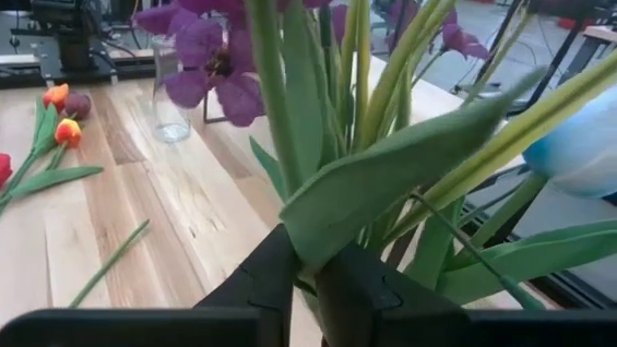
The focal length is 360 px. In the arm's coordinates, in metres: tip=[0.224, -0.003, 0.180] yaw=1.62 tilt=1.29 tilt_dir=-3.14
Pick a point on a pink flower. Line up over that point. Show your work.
Pink flower: pixel (355, 211)
Spot straight below the gripper: below the picture
Offset right in the picture: about 0.005 m
Offset up in the picture: about -0.017 m, ignoring height (the point only appears above the landing spot because of the viewpoint)
Picture right, in the arm's axes = (cos(yaw), sin(yaw)) = (cos(1.62), sin(1.62)) = (-0.049, 0.999)
Picture up, in the arm's axes = (-sin(yaw), cos(yaw)) = (-0.999, -0.049)
Move = offset right * picture right + offset up * picture up = 0.005 * (-0.049, 0.999) + (-0.017) * (-0.999, -0.049) = (0.017, 0.006) m
Target = tip + move = (0.224, -0.003) + (0.017, 0.006) = (0.241, 0.003) m
Distance to move = sqrt(0.017^2 + 0.006^2) = 0.018 m
Lined up to begin with (within 0.02 m)? 0.018 < 0.02, so yes
